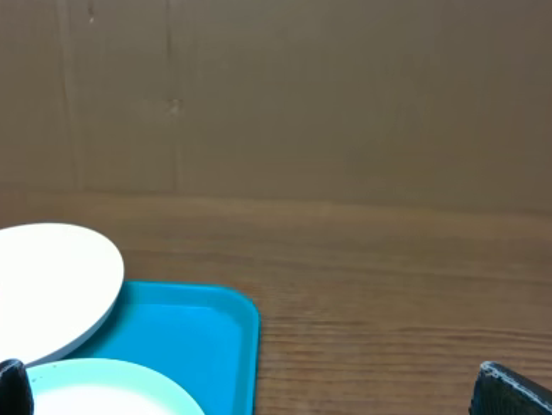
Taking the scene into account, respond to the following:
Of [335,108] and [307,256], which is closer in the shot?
[307,256]

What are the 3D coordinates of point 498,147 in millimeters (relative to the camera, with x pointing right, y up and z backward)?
(275, 75, -587)

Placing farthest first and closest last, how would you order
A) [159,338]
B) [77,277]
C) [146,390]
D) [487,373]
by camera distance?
[77,277] > [159,338] > [146,390] > [487,373]

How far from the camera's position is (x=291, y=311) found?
1.350ft

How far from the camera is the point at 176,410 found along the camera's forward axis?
28.9 cm

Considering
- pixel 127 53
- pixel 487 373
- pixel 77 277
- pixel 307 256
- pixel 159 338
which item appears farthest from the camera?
pixel 127 53

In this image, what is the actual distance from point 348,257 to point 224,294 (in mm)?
160

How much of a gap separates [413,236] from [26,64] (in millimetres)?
535

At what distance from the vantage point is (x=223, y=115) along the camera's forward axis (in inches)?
23.31

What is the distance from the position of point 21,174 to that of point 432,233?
1.850 feet

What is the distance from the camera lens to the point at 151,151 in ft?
2.027

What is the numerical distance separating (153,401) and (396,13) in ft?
1.551

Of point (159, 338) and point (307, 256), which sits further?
point (307, 256)

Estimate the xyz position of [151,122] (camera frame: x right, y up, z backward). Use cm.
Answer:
(-16.5, 11.2, -60.2)

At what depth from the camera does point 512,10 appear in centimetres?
52.5

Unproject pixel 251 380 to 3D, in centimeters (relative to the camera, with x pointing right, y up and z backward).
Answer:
(-1.7, -12.2, -32.2)

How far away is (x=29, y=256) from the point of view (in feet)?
1.406

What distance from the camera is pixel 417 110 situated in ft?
1.886

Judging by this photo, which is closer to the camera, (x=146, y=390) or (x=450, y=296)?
(x=146, y=390)

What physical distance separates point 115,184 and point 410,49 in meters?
0.422

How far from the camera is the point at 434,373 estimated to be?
1.151 ft

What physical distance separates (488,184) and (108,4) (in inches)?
20.63

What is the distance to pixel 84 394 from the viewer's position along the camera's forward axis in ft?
0.989
